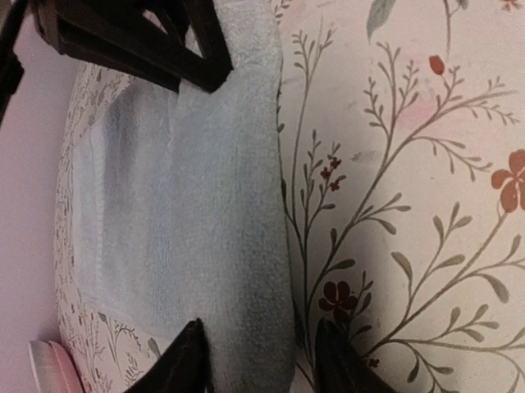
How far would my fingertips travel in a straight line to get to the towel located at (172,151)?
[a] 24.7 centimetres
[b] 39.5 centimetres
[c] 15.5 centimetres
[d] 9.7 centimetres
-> [d]
